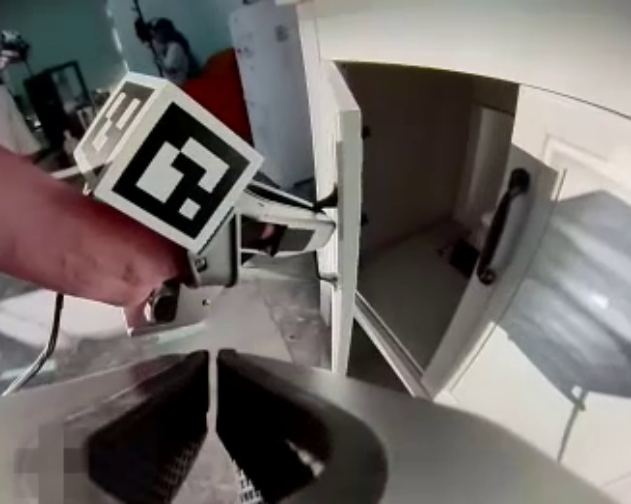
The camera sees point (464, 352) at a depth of 14.8 inches.
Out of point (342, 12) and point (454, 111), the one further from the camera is point (454, 111).
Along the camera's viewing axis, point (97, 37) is 88.9 inches out.
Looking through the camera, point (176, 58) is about 82.3 inches away.
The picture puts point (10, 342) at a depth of 28.1 inches.
